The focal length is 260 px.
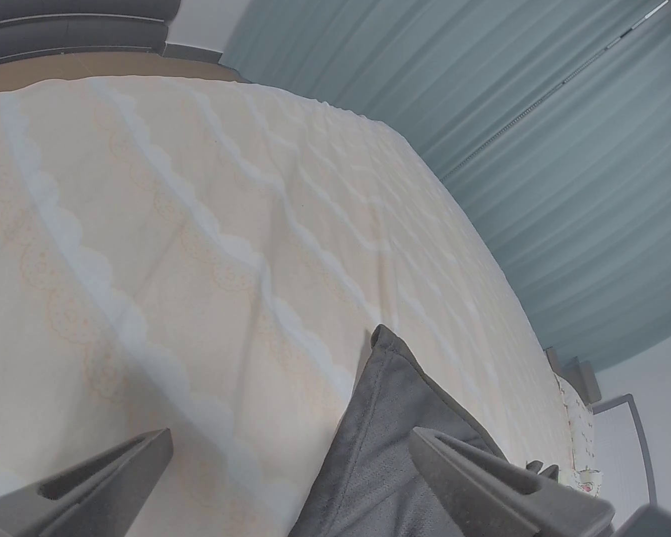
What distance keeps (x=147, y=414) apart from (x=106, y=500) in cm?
4.3

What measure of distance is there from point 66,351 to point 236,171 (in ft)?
0.568

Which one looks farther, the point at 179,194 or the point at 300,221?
the point at 300,221

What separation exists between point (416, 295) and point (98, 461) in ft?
0.955

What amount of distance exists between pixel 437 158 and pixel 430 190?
73.9cm

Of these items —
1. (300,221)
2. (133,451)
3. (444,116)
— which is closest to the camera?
(133,451)

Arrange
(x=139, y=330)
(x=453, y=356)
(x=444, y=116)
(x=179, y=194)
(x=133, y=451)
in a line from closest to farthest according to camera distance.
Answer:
(x=133, y=451) < (x=139, y=330) < (x=179, y=194) < (x=453, y=356) < (x=444, y=116)

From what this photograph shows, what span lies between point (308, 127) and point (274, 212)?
0.753ft

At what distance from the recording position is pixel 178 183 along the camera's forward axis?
0.480 ft

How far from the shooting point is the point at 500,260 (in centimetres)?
141.1

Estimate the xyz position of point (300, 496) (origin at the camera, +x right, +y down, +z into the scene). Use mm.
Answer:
(-12, 106, 93)

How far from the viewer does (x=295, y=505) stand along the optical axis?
0.089 m

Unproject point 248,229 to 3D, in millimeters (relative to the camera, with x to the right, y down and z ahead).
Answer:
(-56, -26, 164)

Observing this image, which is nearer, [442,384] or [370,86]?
[442,384]

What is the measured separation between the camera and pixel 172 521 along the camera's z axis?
0.054 m

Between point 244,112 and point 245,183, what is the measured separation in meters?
0.119

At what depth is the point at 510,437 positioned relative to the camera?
1.003 ft

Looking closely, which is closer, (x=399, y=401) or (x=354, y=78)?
(x=399, y=401)

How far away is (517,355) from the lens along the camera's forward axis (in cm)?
56.4

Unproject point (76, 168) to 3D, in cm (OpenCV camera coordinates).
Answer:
(-13.9, -6.3, 9.7)

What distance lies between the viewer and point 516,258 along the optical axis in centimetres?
136.9

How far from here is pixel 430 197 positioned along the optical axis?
0.676 meters

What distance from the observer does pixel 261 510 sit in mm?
78
